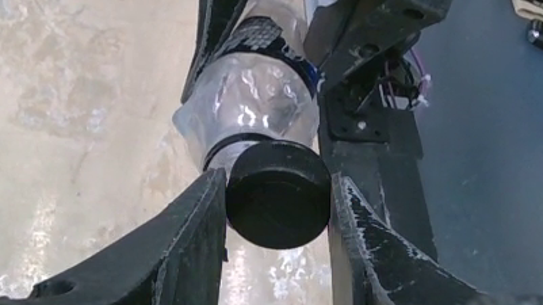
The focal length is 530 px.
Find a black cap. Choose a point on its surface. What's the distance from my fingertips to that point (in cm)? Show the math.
Where the fingertips would meet: at (277, 186), depth: about 14.8 cm
Black cap: at (278, 193), depth: about 14.1 cm
Forward = object depth - fingertip depth = 14.1 - 14.8 = -0.7 cm
Right of the fingertips: about 0.1 cm
Down from the fingertips: about 0.1 cm
Total distance = sqrt(forward^2 + right^2 + down^2) = sqrt((-0.7)^2 + 0.1^2 + 0.1^2) = 0.7 cm
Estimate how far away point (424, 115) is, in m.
0.639
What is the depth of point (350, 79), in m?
0.604
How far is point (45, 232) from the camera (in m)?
0.425
